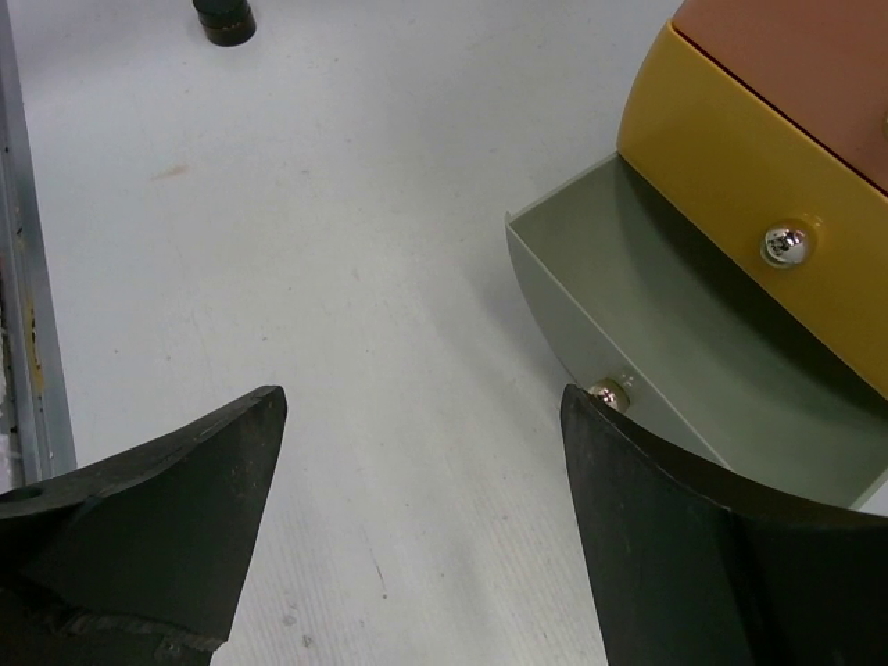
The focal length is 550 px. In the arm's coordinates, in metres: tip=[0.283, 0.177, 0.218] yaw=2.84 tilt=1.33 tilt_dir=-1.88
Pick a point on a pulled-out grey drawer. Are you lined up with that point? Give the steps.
Pulled-out grey drawer: at (652, 312)
Where the gripper would land if it went straight down: (426, 510)
Offset right in the image ≈ 0.148 m
Offset up in the image ≈ 0.124 m
Image right, in the arm's axes = (cos(yaw), sin(yaw)) = (cos(2.84), sin(2.84)) = (-0.955, 0.297)
Image up, in the arm's axes = (-sin(yaw), cos(yaw)) = (-0.297, -0.955)
Move = offset right × image right + offset up × image up = 0.148 × (-0.955, 0.297) + 0.124 × (-0.297, -0.955) = (-0.178, -0.074) m
Target = tip + move = (0.283, 0.177) + (-0.178, -0.074) = (0.105, 0.103) m
Distance to move = √((-0.178)² + (-0.074)²) = 0.193 m
Lined up (within 0.02 m)? 0.193 ≥ 0.02, so no
